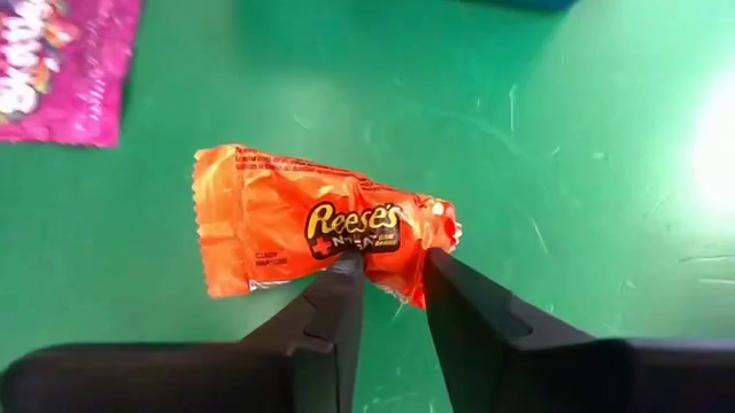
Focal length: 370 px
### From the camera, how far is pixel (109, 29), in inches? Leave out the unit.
5.6

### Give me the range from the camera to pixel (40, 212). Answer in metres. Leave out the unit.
0.125

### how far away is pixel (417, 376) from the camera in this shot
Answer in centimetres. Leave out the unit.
12.4

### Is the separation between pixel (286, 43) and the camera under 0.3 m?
Yes

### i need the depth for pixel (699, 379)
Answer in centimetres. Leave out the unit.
3.5

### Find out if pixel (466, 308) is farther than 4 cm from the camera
Yes

